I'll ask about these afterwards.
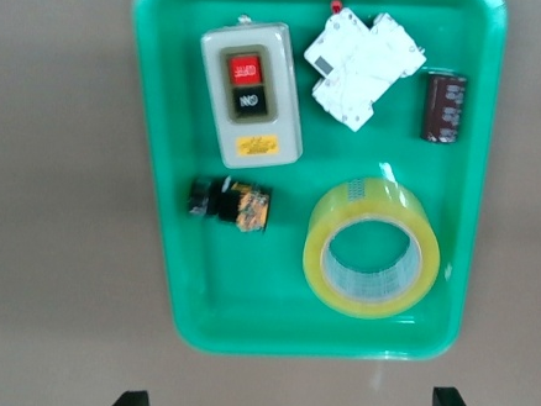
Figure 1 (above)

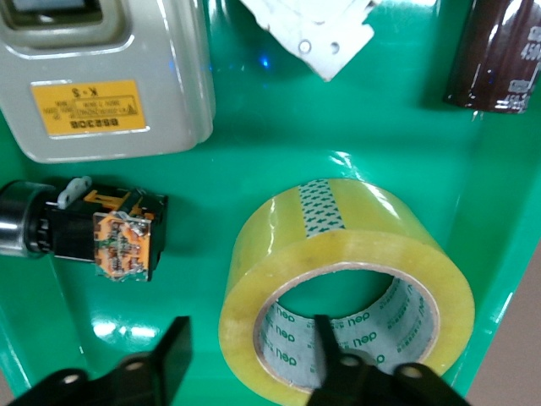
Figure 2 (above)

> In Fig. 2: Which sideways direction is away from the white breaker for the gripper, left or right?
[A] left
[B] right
[B]
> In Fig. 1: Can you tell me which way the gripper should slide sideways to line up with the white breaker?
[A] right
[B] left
[A]
